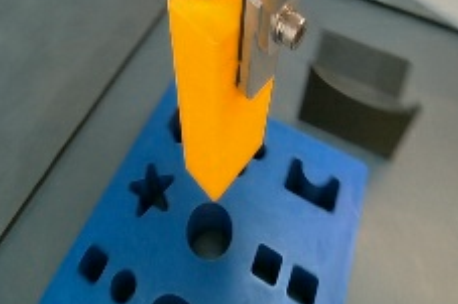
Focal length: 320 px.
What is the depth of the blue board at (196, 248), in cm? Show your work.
Actual size ≈ 23.1 cm
Edge pixels: (91, 215), (343, 296)
Size in the image = √((343 - 91)² + (296 - 215)²) = 265 px
Depth = focal length × actual size / size in the image = 320 × 23.1 / 265 = 27.9 cm
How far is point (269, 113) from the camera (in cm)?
41.8
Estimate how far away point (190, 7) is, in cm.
12.8
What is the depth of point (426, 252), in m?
0.328
